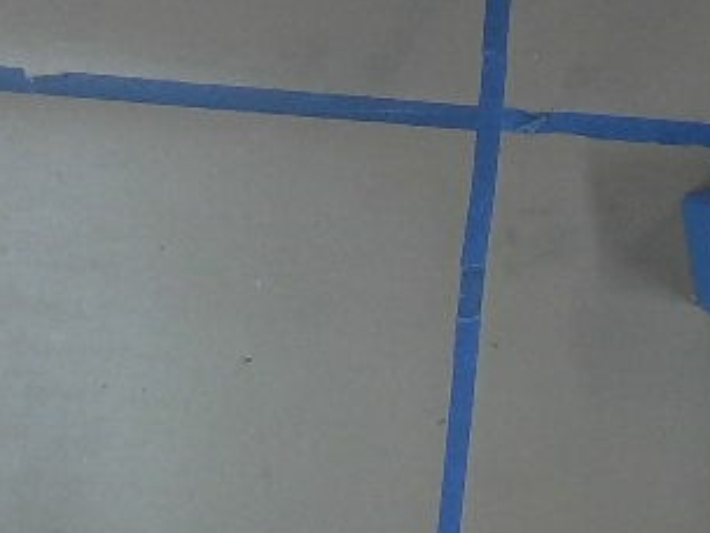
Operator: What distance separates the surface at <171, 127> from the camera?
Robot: About 45.5 cm.
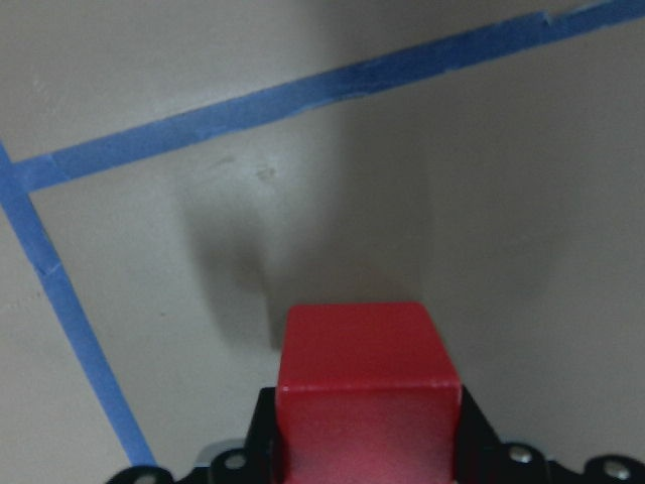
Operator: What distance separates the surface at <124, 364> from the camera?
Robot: About 17.3 cm.
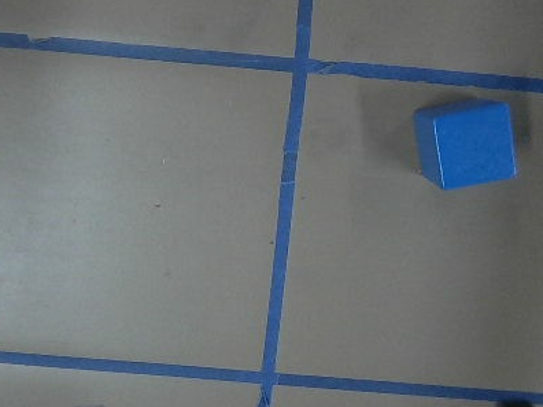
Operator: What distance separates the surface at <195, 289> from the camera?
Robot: About 47.9 cm.
